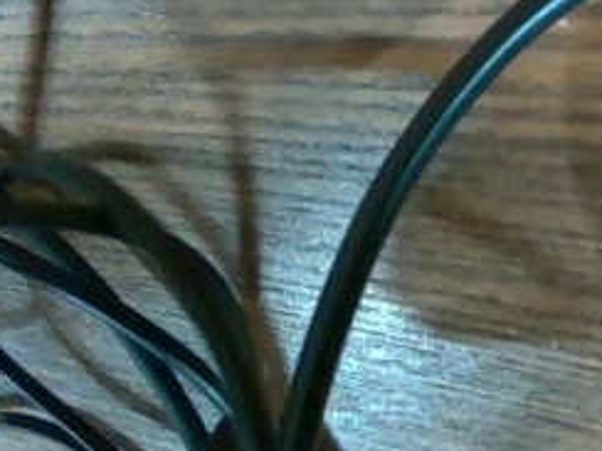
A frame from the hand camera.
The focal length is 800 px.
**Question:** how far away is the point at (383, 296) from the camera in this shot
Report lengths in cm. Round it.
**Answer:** 11

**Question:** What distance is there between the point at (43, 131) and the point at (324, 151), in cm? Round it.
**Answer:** 5

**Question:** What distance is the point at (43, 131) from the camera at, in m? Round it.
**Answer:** 0.12

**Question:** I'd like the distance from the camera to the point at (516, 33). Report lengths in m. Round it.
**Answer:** 0.08

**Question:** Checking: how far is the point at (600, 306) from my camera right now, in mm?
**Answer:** 93

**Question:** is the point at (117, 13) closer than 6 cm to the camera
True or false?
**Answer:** false

